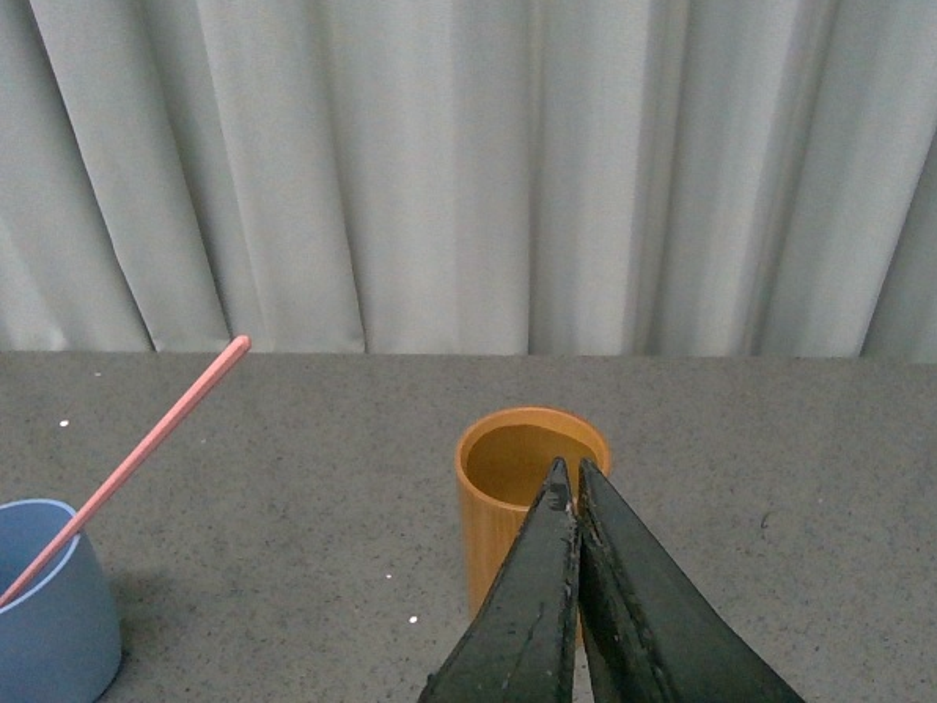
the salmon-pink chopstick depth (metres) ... 0.293
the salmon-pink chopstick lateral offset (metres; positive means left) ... +0.134
